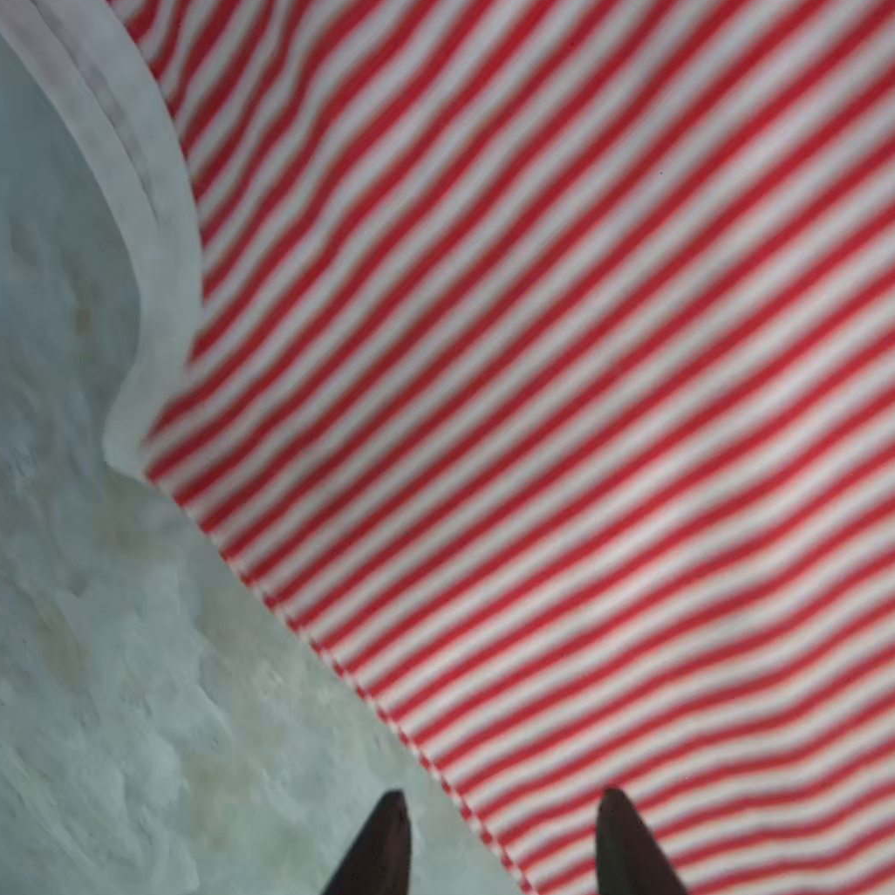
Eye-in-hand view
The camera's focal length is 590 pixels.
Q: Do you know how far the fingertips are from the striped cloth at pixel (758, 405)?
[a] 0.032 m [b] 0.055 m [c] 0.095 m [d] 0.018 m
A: c
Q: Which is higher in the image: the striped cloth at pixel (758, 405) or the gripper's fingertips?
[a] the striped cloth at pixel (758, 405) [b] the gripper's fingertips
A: a
